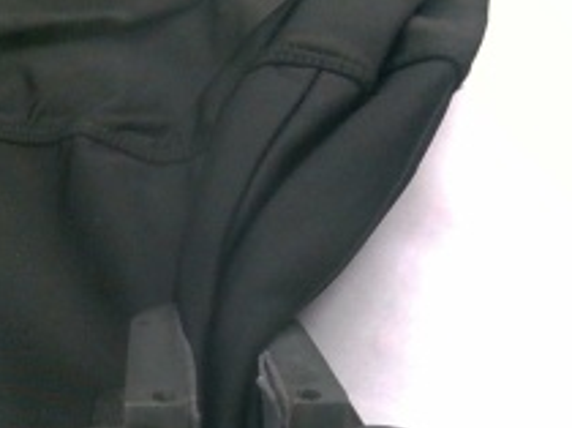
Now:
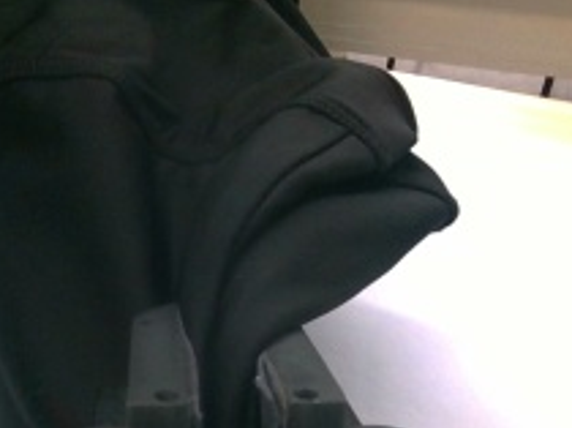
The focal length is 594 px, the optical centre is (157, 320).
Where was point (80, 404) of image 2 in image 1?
moved
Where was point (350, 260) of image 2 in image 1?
moved
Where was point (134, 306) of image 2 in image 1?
moved
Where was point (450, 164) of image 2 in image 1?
out of view
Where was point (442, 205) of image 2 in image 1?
moved
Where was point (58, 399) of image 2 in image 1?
moved
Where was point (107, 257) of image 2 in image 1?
moved
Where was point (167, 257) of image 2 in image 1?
moved
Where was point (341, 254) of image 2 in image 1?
moved
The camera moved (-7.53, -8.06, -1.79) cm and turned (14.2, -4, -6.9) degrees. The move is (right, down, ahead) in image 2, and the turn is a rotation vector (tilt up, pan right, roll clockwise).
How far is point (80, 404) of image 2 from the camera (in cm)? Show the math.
Match in image 1: it moved, so can't triangulate
Depth ≈ 14.2 cm
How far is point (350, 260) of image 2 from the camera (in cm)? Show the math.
Match in image 1: it moved, so can't triangulate
Depth ≈ 10.5 cm
